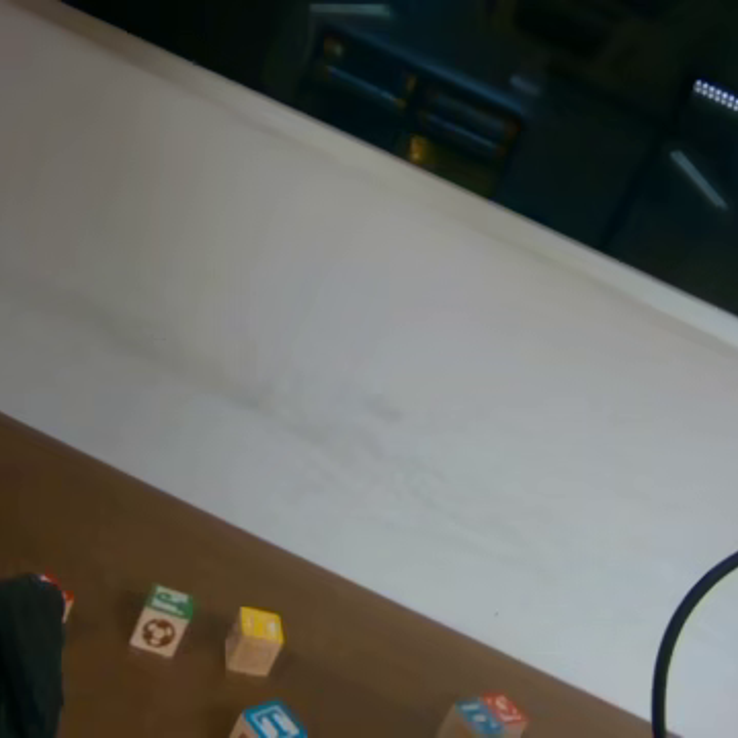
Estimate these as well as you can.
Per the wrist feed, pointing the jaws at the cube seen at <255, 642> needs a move down.
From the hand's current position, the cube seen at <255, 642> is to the left.
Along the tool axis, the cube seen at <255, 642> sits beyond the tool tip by 26 centimeters.
